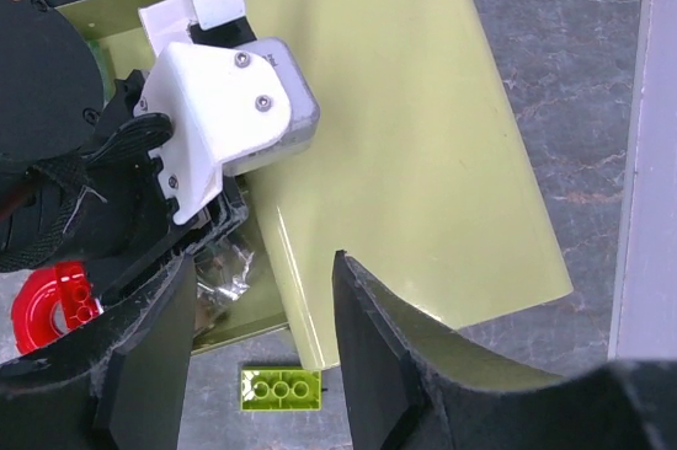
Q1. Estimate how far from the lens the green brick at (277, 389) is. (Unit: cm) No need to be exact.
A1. 43 cm from the camera.

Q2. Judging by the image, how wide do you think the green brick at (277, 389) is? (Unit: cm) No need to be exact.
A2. That'd be about 3 cm.

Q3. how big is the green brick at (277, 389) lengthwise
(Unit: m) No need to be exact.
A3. Probably 0.06 m.

